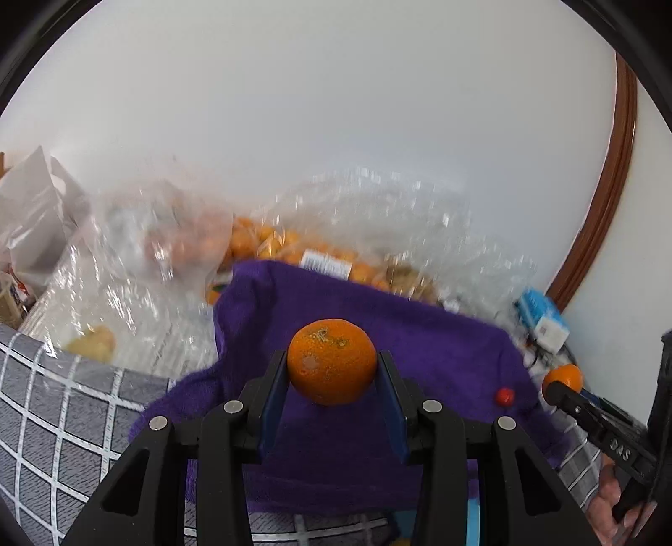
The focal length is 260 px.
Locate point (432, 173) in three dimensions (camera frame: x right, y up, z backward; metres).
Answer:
(0.153, 0.180, -0.345)

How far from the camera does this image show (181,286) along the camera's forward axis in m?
0.194

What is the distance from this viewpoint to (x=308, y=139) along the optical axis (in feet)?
0.996

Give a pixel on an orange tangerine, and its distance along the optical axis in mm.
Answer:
[332, 361], 100 mm

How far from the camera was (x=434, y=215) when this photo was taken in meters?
0.355

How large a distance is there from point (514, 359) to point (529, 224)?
32.0cm

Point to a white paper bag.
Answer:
(34, 210)

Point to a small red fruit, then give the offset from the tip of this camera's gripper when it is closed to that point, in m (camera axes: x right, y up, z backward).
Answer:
[504, 396], offset (0.185, -0.078, -0.085)

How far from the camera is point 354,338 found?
10.9 centimetres

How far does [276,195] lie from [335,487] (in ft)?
1.131

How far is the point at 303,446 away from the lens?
0.149m

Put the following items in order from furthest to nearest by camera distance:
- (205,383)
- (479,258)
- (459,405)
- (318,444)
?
(479,258) → (459,405) → (318,444) → (205,383)

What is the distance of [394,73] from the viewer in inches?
9.96

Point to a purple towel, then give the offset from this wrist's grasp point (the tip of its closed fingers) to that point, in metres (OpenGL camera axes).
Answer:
(420, 336), offset (0.101, -0.017, -0.150)

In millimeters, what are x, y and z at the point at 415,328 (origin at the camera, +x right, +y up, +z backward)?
(95, -42, -282)

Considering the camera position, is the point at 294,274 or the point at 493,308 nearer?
the point at 294,274

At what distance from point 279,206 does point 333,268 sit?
0.321 feet

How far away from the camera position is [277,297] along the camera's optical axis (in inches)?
9.65

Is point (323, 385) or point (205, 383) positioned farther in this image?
point (205, 383)

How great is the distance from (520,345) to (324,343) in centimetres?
41.3

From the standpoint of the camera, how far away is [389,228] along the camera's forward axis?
1.113 ft
